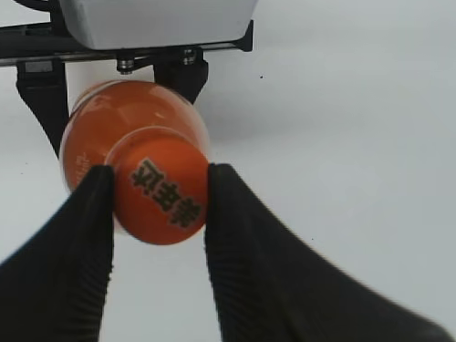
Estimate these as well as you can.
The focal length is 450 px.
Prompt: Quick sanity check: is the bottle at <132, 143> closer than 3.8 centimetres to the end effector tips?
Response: Yep

